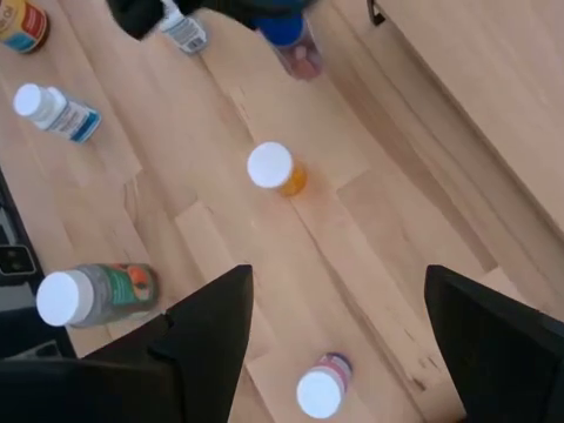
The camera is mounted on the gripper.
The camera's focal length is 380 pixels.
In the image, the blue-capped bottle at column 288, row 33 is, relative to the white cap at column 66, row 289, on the right.
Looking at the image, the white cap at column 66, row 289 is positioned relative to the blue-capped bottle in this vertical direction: down.
